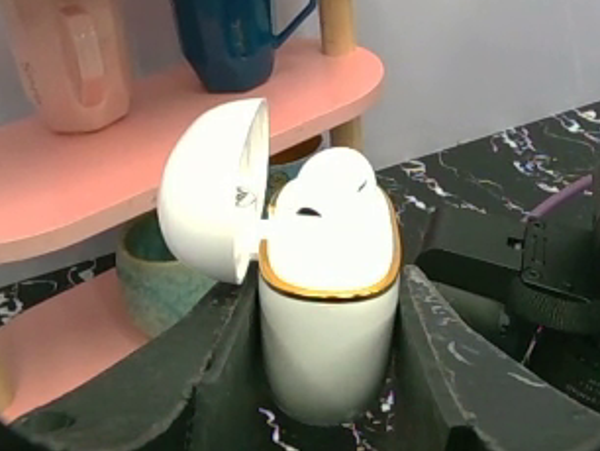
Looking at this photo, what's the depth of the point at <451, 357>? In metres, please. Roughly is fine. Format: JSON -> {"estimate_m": 0.09}
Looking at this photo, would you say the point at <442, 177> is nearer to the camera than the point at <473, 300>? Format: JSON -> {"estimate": false}
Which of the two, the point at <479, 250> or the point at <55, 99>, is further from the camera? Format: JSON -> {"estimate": "point at <55, 99>"}
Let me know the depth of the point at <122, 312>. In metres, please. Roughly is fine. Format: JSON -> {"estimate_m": 0.65}
